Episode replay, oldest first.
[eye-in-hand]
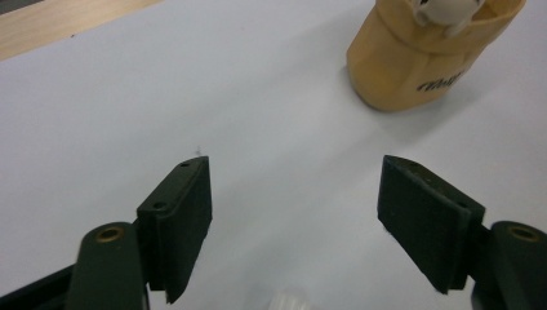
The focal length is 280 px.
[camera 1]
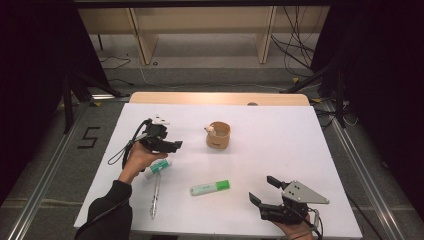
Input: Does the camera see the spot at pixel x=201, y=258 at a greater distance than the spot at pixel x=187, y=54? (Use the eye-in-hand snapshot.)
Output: no
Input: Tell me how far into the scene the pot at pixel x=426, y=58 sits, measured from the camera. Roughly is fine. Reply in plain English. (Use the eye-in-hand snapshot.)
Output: Estimated at 161 millimetres.
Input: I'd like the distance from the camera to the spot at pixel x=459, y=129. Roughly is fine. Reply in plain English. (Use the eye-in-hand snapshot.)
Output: The depth is 207 millimetres.
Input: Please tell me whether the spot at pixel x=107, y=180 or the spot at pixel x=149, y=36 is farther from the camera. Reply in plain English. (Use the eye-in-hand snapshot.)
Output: That's the spot at pixel x=149, y=36.
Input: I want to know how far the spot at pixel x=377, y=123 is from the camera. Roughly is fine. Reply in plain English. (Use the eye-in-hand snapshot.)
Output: About 209 millimetres.
